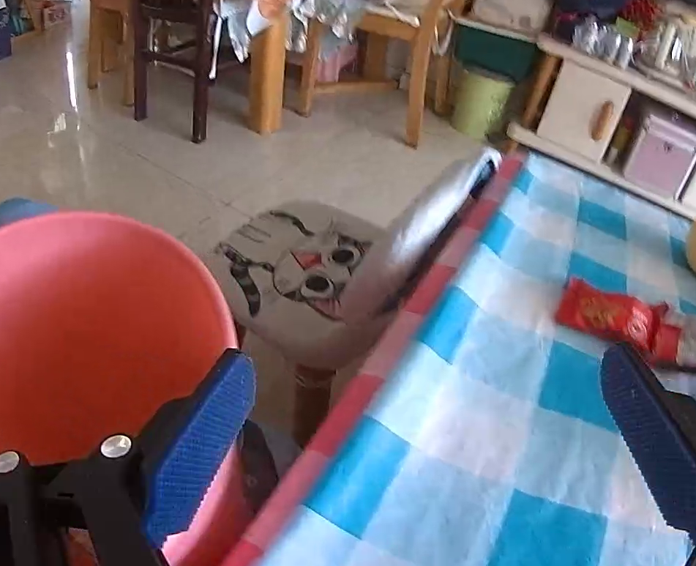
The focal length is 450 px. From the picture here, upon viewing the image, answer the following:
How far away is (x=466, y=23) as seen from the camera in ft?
4.34

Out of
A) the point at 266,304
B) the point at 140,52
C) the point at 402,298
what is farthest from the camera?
the point at 140,52

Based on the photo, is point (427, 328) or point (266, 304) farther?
point (266, 304)

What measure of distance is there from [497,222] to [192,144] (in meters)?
1.19

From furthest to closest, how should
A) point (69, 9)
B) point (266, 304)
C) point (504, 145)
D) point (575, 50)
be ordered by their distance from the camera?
point (69, 9) → point (504, 145) → point (575, 50) → point (266, 304)

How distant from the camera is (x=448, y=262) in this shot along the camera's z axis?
1.047ft

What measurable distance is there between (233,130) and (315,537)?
140.0 centimetres

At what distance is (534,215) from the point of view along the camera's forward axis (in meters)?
0.38

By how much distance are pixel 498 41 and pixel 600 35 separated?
1.203 ft

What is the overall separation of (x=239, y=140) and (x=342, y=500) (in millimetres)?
1320

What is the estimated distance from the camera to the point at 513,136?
1410 mm

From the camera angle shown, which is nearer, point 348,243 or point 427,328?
point 427,328

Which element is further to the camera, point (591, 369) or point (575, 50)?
point (575, 50)

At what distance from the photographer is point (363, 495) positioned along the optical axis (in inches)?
7.40

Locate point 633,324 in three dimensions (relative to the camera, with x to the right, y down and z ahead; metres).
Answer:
(0.190, 0.034, 0.258)

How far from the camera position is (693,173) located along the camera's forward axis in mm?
1096

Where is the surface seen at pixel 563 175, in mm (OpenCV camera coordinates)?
(241, -119, 453)

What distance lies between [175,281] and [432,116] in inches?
63.61

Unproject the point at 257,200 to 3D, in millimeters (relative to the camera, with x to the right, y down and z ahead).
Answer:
(-238, -207, 1132)

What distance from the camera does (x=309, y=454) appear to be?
20.6 centimetres

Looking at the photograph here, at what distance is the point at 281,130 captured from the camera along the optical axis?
141.3 centimetres

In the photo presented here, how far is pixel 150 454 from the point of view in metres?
0.08

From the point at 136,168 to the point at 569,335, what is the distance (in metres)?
1.25
